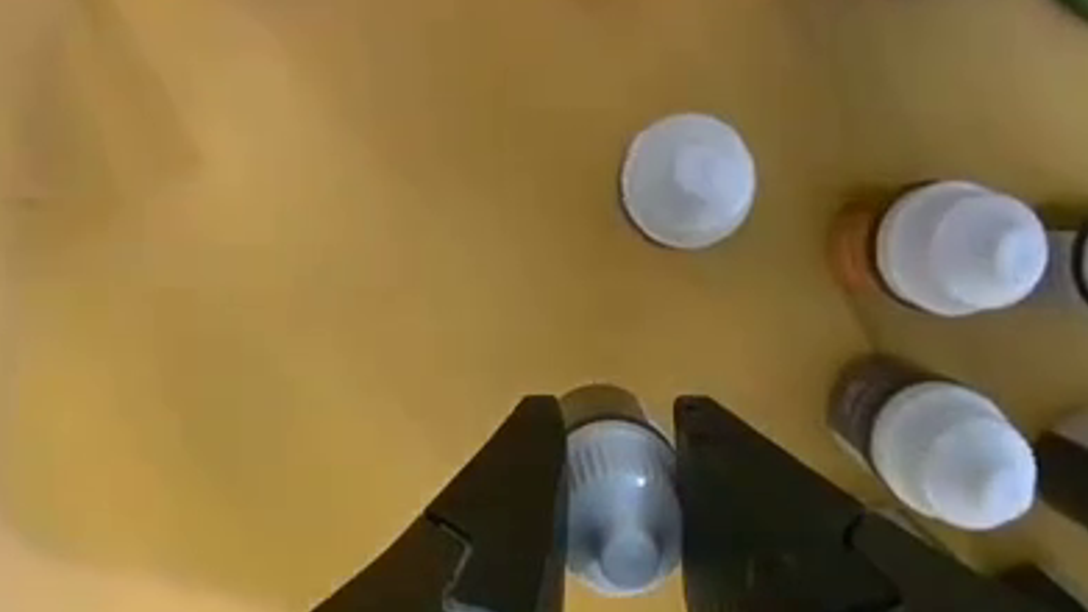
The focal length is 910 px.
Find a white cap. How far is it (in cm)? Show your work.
Position in the image: (685, 168)
Edges: (621, 182), (755, 182)
Span in pixels = 755 - 621 = 134 px
True span ≈ 1.7 cm
Distance from the camera = focal length * true span / span in pixels = 910 * 1.7 / 134 = 11.5 cm
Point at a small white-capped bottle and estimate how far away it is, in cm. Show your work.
Position in the image: (939, 246)
Edges: (939, 182), (939, 315)
Span in pixels = 315 - 182 = 133 px
True span ≈ 1.7 cm
Distance from the camera = focal length * true span / span in pixels = 910 * 1.7 / 133 = 11.6 cm
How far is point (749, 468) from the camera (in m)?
0.086
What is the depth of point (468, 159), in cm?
15.4
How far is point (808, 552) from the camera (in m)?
0.070
